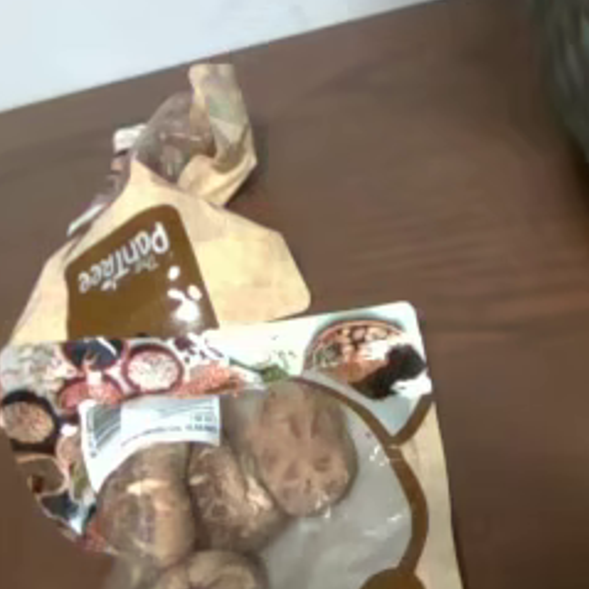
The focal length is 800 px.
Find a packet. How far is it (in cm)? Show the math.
Location: (235, 459)
Endpoints: (63, 530), (446, 496)
Apparent size = √((446 − 63)² + (530 − 496)²) = 385 px
Real size ≈ 12.7 cm
Depth = focal length × real size / apparent size = 800 × 12.7 / 385 = 26.4 cm
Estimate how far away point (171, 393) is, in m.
0.293
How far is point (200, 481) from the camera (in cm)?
24.8
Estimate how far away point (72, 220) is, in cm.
48.9
